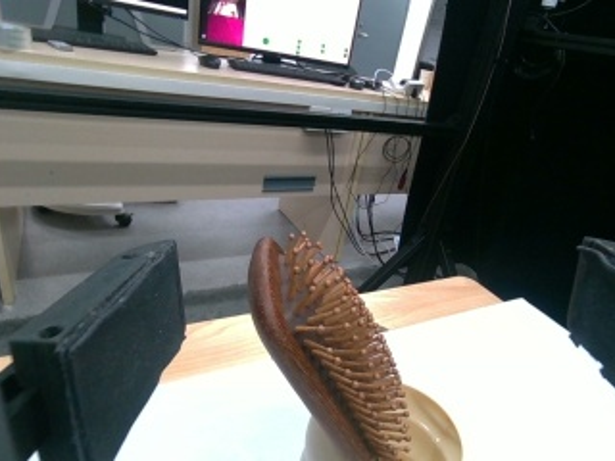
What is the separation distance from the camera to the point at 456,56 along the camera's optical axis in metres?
1.282

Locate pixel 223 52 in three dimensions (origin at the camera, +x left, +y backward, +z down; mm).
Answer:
(311, -1578, -666)

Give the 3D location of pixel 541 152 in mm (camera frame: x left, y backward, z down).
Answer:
(-778, -1340, -259)

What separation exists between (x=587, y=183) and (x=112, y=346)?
145.0 cm

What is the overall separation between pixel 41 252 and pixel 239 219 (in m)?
0.831

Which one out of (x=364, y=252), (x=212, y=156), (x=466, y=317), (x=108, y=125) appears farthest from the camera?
(x=364, y=252)

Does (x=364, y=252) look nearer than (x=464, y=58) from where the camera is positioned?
No

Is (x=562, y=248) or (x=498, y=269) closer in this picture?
(x=562, y=248)

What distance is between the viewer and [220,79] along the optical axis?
128.3 centimetres

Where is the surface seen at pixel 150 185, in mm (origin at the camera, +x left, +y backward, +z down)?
(501, -1371, -145)

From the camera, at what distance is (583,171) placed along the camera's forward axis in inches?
47.83

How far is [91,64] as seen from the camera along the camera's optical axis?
44.73 inches

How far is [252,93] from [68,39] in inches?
22.47

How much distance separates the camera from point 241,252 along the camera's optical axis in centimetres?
183.4

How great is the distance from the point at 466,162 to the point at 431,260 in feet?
1.247

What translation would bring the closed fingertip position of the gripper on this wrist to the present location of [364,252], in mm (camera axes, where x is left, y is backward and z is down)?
(-257, -1875, 98)

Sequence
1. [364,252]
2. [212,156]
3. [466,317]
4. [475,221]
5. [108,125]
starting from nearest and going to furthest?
[466,317] → [108,125] → [212,156] → [475,221] → [364,252]

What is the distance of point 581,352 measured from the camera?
1.642 ft

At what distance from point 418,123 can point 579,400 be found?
3.344ft

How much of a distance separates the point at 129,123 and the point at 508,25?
1.162 meters

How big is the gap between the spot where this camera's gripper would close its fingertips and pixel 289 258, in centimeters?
7.5

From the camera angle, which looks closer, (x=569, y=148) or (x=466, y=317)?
(x=466, y=317)

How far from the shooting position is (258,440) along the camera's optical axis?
0.334 m

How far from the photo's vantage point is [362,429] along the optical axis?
0.591 ft

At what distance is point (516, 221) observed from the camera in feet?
4.743

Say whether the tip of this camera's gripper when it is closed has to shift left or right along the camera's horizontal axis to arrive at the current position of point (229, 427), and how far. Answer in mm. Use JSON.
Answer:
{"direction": "left", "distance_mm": 79}

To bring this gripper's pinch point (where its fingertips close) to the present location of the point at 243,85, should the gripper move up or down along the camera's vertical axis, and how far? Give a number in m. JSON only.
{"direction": "up", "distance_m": 0.458}
